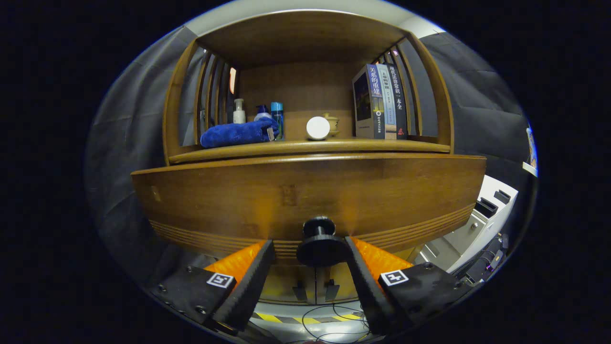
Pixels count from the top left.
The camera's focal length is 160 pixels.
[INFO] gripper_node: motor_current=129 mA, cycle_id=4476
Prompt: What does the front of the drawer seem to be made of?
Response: Varnished brown wood

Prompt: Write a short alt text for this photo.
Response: A two-fingered gripper reaches toward the black knob of a drawer beneath a shelf of books and toiletries.

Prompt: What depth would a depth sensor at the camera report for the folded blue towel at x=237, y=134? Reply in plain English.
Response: I'd estimate 0.328 m.

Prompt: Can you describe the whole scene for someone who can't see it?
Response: A fisheye view shows a brown cabinet with an open shelf above a wide drawer, and a gripper with black and orange fingers is positioned around the drawer's dark knob. On the shelf are a blue cloth, some bottles, a white round object and a few upright books. Dark fabric hangs on both sides, and cables and yellow-and-black striped tape can be seen below.

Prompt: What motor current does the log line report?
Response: The log line reports a motor current of 129 mA.

